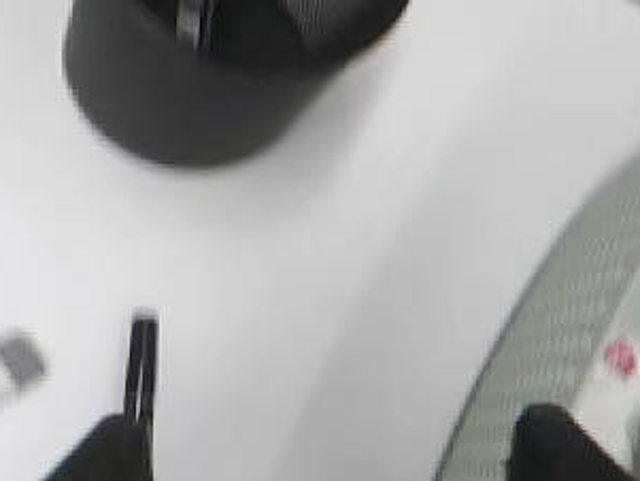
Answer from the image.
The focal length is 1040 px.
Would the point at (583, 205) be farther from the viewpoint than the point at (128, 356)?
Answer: Yes.
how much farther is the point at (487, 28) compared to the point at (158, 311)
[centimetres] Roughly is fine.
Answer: Around 6 centimeters.
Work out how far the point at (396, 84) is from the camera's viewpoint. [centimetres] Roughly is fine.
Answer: Around 36 centimeters.
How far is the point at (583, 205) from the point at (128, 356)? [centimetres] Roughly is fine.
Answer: Around 17 centimeters.
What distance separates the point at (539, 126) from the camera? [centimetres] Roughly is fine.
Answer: Around 38 centimeters.
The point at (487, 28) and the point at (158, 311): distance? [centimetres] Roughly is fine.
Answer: Around 16 centimeters.
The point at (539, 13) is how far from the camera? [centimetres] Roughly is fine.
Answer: Around 39 centimeters.
